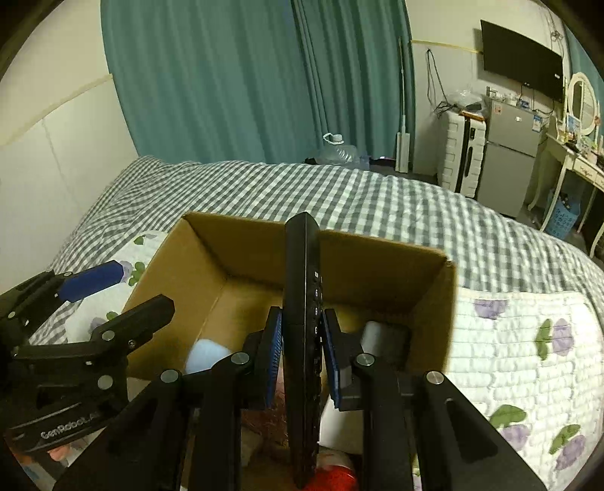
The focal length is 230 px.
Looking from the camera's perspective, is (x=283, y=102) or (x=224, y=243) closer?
(x=224, y=243)

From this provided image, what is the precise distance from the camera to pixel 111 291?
0.272m

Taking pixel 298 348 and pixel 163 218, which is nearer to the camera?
pixel 298 348

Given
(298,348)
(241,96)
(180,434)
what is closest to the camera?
(180,434)

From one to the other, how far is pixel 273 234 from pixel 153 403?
136 mm

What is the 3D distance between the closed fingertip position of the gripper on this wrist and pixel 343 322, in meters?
0.094

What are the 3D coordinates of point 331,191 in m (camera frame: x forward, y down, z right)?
(0.332, -0.092, 0.043)

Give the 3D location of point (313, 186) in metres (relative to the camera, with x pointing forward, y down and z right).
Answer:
(0.349, -0.105, 0.017)

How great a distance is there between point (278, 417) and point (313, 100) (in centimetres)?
217.0

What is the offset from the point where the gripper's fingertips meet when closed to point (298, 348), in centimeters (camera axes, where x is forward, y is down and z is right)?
(-3.0, 0.6, -0.3)

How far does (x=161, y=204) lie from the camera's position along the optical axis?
0.414 metres

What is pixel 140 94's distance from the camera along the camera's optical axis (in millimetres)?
644

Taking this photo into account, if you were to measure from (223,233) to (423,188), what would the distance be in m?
0.291

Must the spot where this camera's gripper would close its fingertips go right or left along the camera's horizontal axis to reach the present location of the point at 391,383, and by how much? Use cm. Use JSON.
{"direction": "right", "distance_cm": 2.7}

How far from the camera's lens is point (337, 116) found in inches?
70.94

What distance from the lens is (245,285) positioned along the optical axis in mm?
256

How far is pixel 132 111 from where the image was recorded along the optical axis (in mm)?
647

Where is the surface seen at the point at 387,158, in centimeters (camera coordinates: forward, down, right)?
(187.6, -86.4, 76.5)

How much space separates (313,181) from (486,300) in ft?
0.979

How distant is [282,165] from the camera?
434 millimetres

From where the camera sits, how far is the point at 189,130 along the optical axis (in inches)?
37.99

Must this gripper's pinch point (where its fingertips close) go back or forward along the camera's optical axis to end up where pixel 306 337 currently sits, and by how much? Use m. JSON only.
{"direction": "back", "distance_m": 0.029}

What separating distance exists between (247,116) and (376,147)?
46.09 inches

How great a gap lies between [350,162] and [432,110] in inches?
34.65

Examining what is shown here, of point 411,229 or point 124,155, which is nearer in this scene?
point 411,229

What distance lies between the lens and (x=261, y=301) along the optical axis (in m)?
0.242

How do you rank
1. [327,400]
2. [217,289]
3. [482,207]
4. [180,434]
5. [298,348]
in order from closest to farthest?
[180,434]
[298,348]
[327,400]
[217,289]
[482,207]
